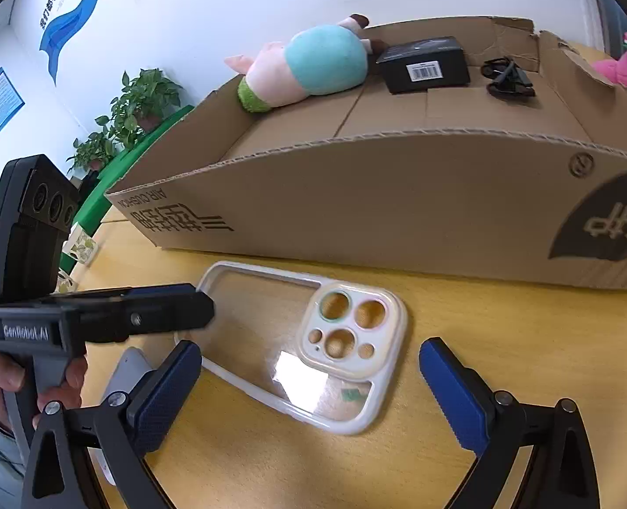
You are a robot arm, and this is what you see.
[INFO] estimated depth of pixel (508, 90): 17.7cm
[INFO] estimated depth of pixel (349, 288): 13.7cm
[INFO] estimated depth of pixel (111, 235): 42.0cm
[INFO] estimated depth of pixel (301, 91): 31.5cm
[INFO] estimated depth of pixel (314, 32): 25.6cm
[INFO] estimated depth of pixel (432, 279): 13.4cm
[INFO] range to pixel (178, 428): 13.5cm
